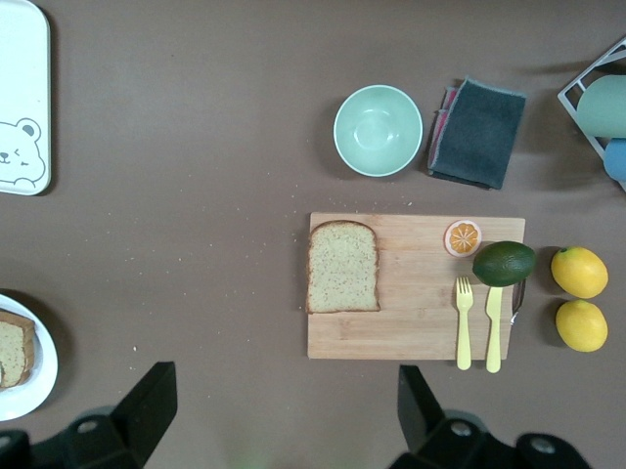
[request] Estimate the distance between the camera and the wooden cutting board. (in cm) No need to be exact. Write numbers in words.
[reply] Sixty centimetres
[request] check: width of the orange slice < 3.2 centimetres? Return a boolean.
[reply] False
